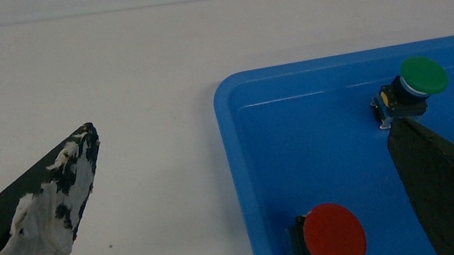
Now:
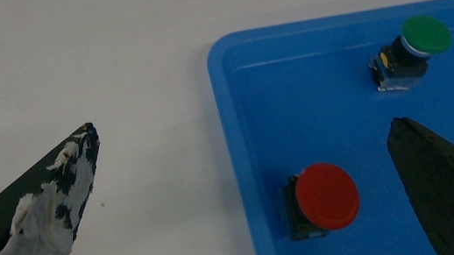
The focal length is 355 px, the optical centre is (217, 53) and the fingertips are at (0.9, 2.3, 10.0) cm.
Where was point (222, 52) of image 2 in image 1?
[228, 91]
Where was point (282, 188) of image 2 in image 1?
[289, 229]
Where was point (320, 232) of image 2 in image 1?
out of view
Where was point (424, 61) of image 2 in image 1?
[423, 101]
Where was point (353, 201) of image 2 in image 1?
[361, 241]
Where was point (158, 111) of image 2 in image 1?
[165, 149]
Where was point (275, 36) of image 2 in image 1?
[280, 75]
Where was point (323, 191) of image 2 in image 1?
[331, 232]
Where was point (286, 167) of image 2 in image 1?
[292, 207]
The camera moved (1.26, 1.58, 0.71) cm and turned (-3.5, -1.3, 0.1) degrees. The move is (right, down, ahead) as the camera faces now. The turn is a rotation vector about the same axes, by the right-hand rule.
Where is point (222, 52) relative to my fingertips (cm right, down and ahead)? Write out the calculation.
In image 1: (228, 91)
Lens distortion: small
Corrected for the turn = (228, 91) rotated by (3.5, 1.3, -0.1) degrees = (236, 69)
Disparity in y = 69 − 52 = 17 px
Pixels from centre = 69 − 53 = 16 px
Depth = (focal length × move down − pixels from centre × move ahead) / disparity = (355 × 1.58 − 16 × 0.71) / 17 = (560.9 − 11.36) / 17 = 549.54 / 17 = 32.3 cm
Right of the camera = (x − centre x) × depth / focal length = (222 − 217) × 32.3 / 355 = 0.5 cm
Down from the camera = (y − centre y) × depth / focal length = (52 − 53) × 32.3 / 355 = -0.1 cm
From the fingertips = (right, down, depth) − fingertips = (0.5, -0.1, 32.3) − (0.9, 2.3, 10.0) = (-0.4, -2.4, 22.3) cm
If I closed now, would that point be between the fingertips? no
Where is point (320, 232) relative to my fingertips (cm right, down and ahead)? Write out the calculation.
In image 1: out of view, so can't triangulate
Depth ≈ 23.4 cm
Right of the camera = (x − centre x) × depth / focal length = (320 − 217) × 23.4 / 355 = 6.8 cm
Down from the camera = (y − centre y) × depth / focal length = (232 − 53) × 23.4 / 355 = 11.8 cm
From the fingertips = (right, down, depth) − fingertips = (6.8, 11.8, 23.4) − (0.9, 2.3, 10.0) = (5.9, 9.5, 13.4) cm
If I closed now, would that point be between the fingertips? no
